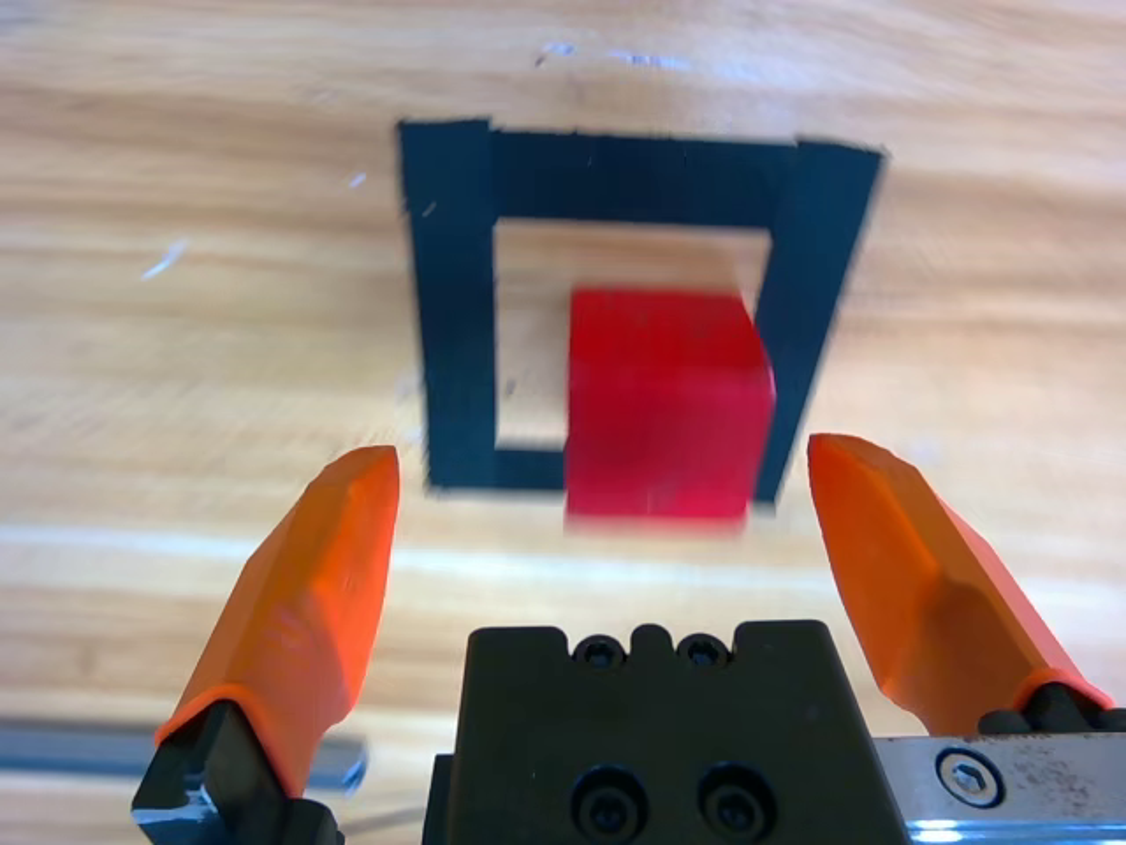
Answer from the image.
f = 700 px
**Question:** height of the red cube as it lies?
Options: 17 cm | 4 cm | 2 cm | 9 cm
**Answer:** 4 cm

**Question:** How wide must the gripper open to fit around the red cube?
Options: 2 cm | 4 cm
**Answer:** 4 cm

